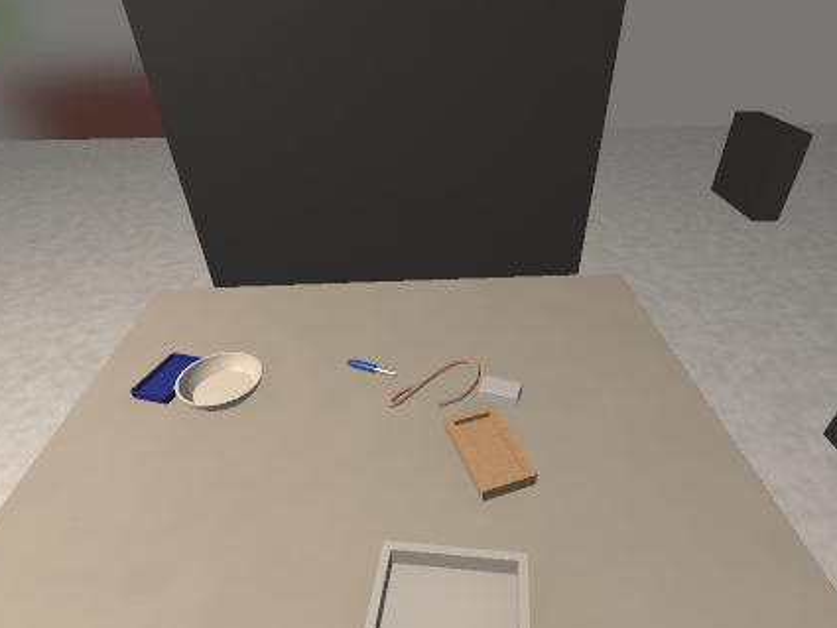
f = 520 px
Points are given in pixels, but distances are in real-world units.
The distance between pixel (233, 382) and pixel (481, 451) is 34 cm.
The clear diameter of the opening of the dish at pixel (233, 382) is 10 cm.
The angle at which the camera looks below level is 33°.
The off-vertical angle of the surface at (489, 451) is 90°.
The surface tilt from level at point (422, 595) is 0°.
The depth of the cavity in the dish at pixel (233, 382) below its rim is 2 cm.
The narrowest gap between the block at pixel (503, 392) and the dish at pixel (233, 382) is 27 cm.
